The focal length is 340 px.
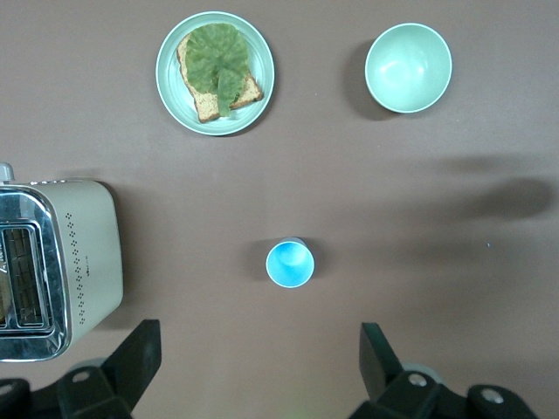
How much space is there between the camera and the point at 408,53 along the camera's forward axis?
0.559 metres

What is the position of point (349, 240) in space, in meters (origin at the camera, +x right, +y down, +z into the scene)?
(0.124, 0.050, 0.620)

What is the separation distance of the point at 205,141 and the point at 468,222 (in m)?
0.495

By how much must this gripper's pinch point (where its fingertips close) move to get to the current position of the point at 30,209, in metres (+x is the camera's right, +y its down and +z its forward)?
(-0.323, -0.068, 0.279)

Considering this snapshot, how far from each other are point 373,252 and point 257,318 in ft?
0.826

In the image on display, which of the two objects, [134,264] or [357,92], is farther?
[134,264]

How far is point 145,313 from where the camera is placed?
0.650 metres

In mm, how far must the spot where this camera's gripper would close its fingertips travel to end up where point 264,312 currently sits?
497

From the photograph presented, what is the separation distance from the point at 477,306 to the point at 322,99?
1.576 ft

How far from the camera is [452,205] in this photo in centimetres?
60.6

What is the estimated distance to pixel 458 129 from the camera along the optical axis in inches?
23.12

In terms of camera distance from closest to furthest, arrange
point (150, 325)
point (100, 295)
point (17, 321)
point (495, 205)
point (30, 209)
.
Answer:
point (150, 325) → point (30, 209) → point (17, 321) → point (100, 295) → point (495, 205)

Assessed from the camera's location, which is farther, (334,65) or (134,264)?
(134,264)

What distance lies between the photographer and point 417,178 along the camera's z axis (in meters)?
0.601

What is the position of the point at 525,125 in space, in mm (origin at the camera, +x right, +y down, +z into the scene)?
(423, -153, 584)

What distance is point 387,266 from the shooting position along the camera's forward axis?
0.625 meters

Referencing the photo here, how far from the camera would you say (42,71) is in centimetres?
58.8

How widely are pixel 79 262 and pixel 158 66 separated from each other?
337 mm

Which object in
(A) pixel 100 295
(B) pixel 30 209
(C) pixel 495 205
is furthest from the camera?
(C) pixel 495 205

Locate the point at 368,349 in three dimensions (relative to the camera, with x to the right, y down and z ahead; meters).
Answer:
(0.035, 0.055, 0.136)

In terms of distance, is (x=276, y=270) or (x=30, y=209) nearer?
(x=30, y=209)

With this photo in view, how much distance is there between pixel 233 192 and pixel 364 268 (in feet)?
0.913

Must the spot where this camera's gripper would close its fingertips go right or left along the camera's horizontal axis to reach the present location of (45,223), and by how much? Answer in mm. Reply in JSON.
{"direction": "left", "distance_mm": 304}

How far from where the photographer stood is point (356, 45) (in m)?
0.572

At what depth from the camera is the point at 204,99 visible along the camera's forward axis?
1.857 feet

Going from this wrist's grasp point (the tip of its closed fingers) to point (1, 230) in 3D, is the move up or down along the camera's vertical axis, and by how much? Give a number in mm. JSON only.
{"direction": "up", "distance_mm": 39}

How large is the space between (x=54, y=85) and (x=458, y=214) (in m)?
0.756
